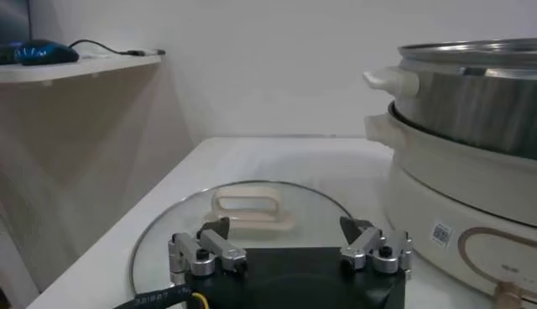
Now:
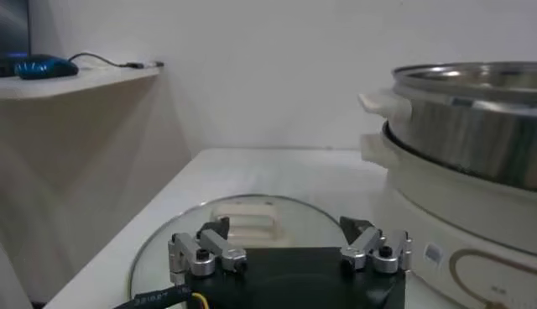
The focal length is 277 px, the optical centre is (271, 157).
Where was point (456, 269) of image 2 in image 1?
[465, 249]
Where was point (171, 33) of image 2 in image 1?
[172, 19]
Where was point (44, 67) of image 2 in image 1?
[43, 52]
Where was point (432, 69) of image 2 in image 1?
[440, 47]
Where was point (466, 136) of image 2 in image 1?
[478, 107]
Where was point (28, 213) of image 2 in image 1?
[35, 204]
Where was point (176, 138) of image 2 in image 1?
[179, 127]
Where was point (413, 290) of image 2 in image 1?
[419, 272]
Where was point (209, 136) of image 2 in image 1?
[212, 124]
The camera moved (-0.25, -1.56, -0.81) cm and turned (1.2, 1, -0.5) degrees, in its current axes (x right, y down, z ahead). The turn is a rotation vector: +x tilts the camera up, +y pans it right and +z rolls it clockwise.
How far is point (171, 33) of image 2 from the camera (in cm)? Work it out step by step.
Match in image 1: (172, 19)
Lens distortion: small
Without the rotation = (172, 19) rotated by (-1.2, -1, 0.5) degrees = (169, 24)
Parallax in y = 24 - 33 = -9 px, too small to triangulate
Depth ≈ 63.7 cm
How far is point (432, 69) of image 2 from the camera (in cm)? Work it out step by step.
Match in image 1: (440, 47)
Lens distortion: small
Without the rotation = (440, 47) rotated by (-1.2, -1, 0.5) degrees = (433, 56)
Parallax in y = 56 - 69 = -13 px
Pixels from centre = 56 - 157 = -101 px
Depth = (focal length × move down - pixels from centre × move ahead) / parallax = (277 × (-1.56) - (-101) × (-0.81)) / (-13) = (-432.12 - 81.81) / (-13) = -513.93 / (-13) = 39.5 cm
